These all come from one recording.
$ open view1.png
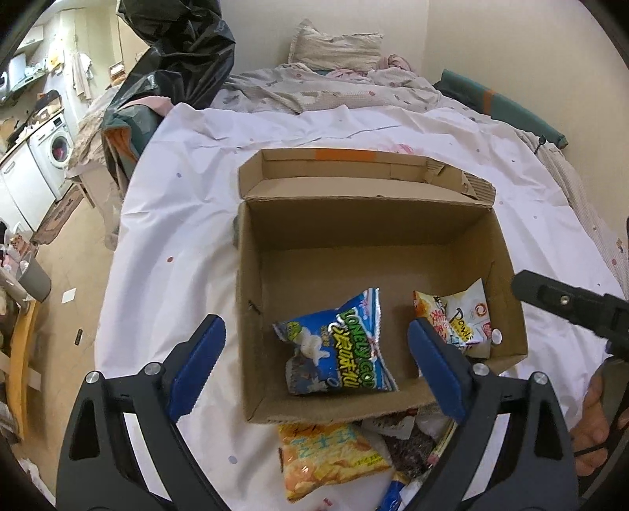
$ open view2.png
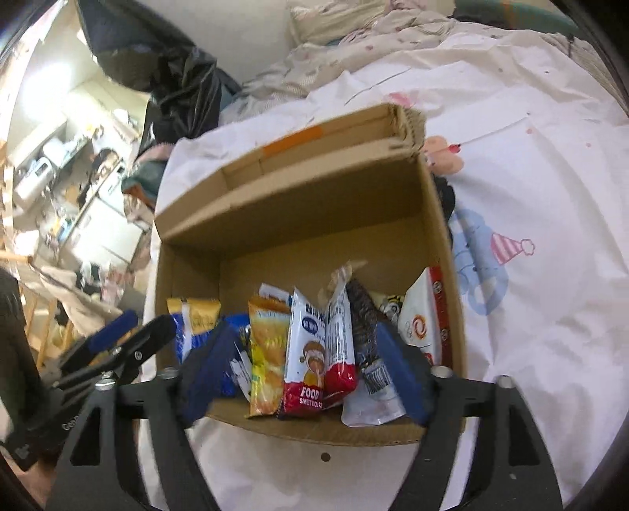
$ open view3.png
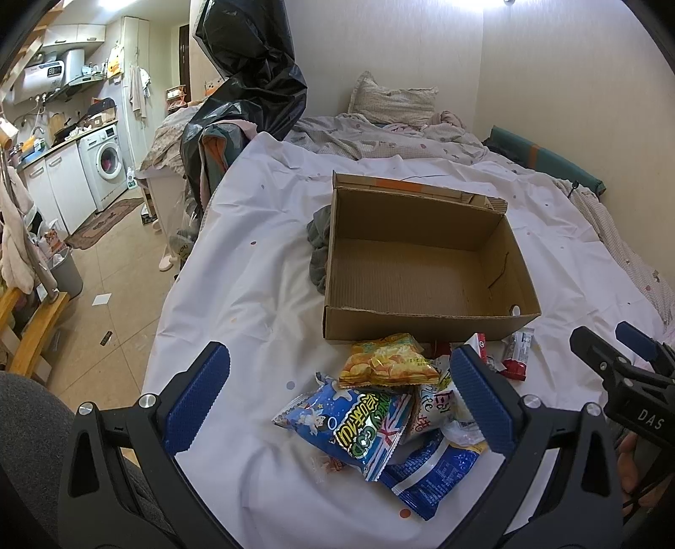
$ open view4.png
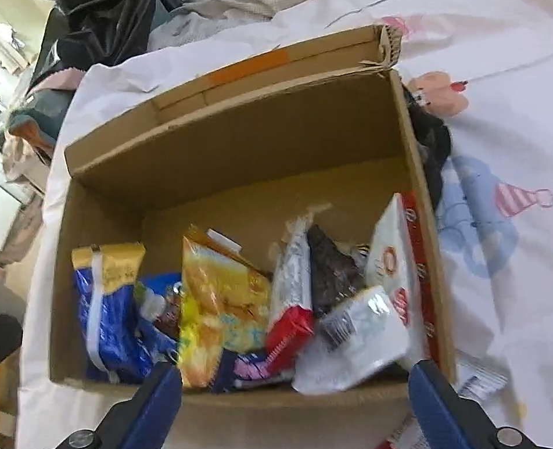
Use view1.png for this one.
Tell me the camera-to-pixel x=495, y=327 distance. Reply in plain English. Pixel x=495, y=327 appears at a camera distance of 223 mm.
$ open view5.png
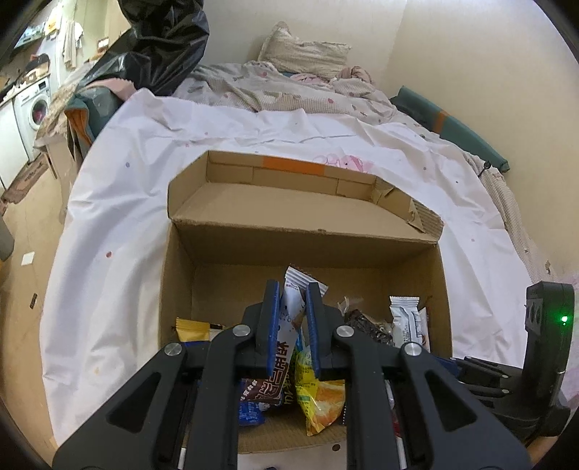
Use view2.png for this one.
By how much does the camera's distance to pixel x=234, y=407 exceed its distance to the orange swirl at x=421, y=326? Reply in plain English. The range offset of pixel x=234, y=407 beyond the orange swirl at x=421, y=326 is 47 mm.
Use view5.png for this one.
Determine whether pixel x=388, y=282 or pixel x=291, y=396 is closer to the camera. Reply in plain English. Depth-wise, of pixel x=388, y=282 and pixel x=291, y=396, the nearer is pixel x=291, y=396.
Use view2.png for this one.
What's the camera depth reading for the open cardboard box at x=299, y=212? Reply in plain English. The camera is separated from the open cardboard box at x=299, y=212 by 219 mm.
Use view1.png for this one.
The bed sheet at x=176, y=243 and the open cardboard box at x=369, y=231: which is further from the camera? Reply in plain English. Of the bed sheet at x=176, y=243 and the open cardboard box at x=369, y=231, the one sitting further away is the bed sheet.
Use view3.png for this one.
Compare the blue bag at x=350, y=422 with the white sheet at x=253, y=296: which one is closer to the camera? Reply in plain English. Checking the blue bag at x=350, y=422 against the white sheet at x=253, y=296, the one with less depth is the blue bag.
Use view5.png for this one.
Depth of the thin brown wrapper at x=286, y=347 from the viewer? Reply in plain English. Seen from the camera, the thin brown wrapper at x=286, y=347 lies at a depth of 108 mm.
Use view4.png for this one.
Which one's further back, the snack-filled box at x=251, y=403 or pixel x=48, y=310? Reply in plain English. Ranking the snack-filled box at x=251, y=403 and pixel x=48, y=310 by depth, the farther comes out as pixel x=48, y=310.
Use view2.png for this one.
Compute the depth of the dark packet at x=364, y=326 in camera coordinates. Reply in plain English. The camera is separated from the dark packet at x=364, y=326 by 183 mm.
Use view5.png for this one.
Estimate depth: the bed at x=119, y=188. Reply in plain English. The distance between the lens and the bed at x=119, y=188 is 290 mm.
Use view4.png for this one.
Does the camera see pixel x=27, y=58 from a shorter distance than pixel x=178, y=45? No.
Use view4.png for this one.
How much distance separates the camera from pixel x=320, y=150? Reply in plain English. In camera coordinates, pixel x=320, y=150 has a depth of 279 mm.
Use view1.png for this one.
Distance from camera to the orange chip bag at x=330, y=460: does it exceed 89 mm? Yes.
